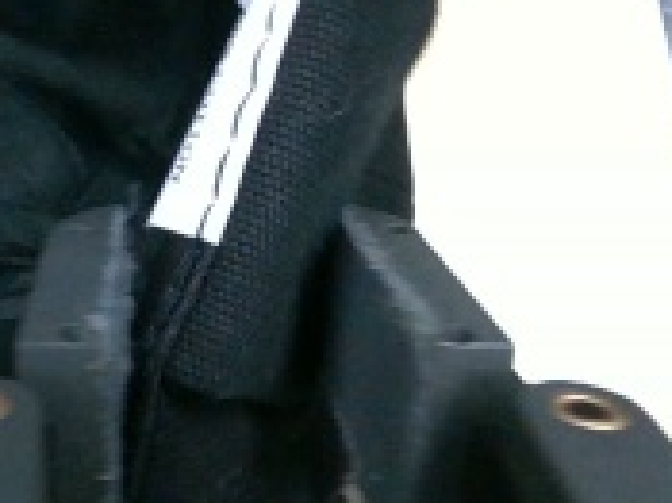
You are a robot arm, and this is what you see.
Prompt: Does the spot at column 624, row 28 lie farther from the camera than the spot at column 332, row 5?
A. No
B. Yes
Response: B

Prompt: Can you measure the spot at column 332, row 5 to the spot at column 213, row 286?
A. 67 millimeters
B. 129 millimeters
C. 35 millimeters
D. 247 millimeters
Response: C

Prompt: Range to the spot at column 289, row 117?
A. 96 millimeters
B. 414 millimeters
C. 199 millimeters
D. 859 millimeters
Response: A

Prompt: At what distance from the camera does the spot at column 466, row 186 appear?
A. 112 millimeters
B. 61 millimeters
C. 207 millimeters
Response: C

